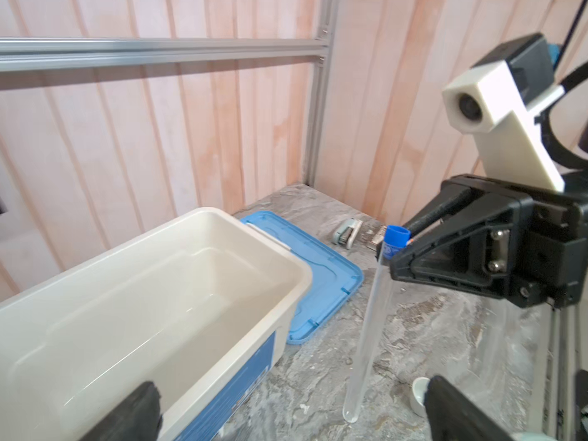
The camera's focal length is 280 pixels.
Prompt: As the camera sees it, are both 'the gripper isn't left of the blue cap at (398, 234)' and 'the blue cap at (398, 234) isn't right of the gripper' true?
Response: No

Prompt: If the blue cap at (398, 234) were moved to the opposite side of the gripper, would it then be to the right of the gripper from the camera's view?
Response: No

